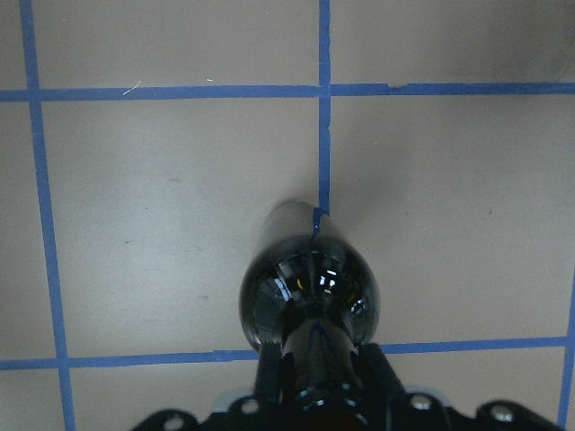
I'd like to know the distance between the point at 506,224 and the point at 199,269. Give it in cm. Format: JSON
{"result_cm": 28.3}

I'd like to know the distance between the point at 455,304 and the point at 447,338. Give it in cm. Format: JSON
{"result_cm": 3.4}

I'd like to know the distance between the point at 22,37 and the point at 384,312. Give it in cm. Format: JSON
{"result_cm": 39.0}

